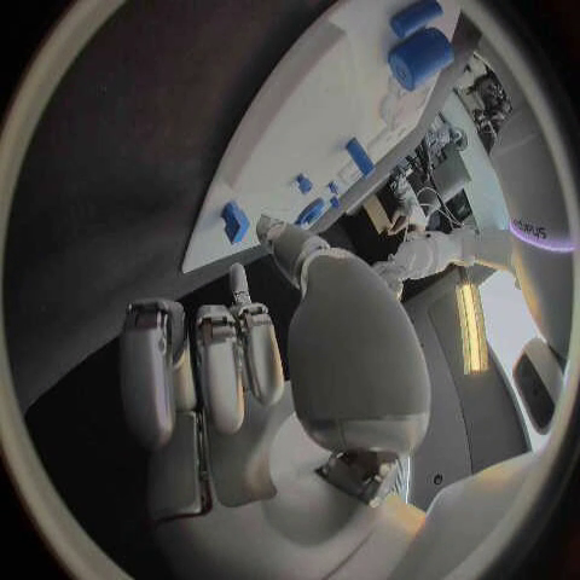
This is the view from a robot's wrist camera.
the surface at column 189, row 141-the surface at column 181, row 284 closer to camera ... the surface at column 189, row 141
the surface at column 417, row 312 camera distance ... 83.2 inches
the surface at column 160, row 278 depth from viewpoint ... 5.8 inches
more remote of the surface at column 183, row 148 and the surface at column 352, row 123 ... the surface at column 352, row 123
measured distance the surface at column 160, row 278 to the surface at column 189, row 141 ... 5.1 inches
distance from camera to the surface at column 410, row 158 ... 22.8 inches
